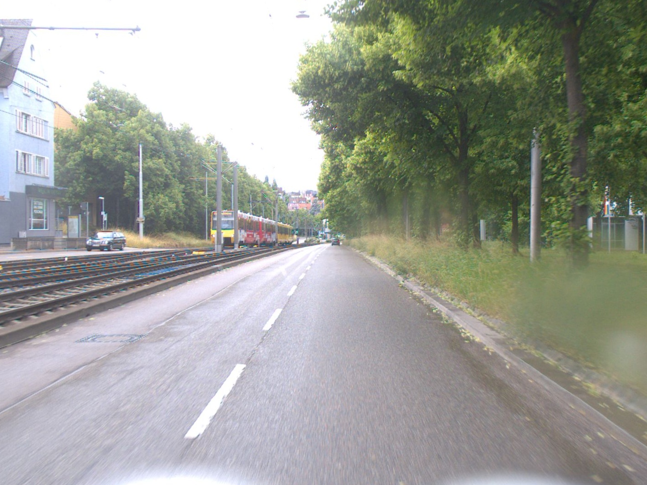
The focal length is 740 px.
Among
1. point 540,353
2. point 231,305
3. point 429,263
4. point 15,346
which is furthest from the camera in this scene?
point 429,263

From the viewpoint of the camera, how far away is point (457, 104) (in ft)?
68.1

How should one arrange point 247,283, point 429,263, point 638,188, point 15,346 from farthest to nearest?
point 638,188 → point 247,283 → point 429,263 → point 15,346

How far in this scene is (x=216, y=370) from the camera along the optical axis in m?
8.14

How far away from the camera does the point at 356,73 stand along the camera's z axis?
1949 centimetres

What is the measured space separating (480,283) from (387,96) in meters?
10.5

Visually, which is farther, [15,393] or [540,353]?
[540,353]

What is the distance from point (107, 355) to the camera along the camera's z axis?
9046 millimetres

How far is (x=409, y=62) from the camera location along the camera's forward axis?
14800 mm

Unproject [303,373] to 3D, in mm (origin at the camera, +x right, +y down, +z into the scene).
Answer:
(-216, 1363, 8087)

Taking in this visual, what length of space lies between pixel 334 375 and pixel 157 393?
1.92m

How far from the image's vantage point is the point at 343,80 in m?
19.6

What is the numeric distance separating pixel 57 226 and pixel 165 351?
60832 mm

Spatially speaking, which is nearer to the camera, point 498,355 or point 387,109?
point 498,355

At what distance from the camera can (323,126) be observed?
78.4 feet

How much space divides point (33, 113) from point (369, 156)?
3431cm

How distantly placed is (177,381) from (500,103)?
48.7 ft

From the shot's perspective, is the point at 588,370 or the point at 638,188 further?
the point at 638,188

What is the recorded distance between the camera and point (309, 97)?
2003 centimetres

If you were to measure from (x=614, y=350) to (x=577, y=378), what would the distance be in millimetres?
462

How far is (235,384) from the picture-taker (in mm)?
7442

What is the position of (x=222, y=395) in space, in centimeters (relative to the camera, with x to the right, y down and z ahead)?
(-95, 137, 699)

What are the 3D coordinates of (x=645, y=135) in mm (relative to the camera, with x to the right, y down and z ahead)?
(8265, -2602, 18486)
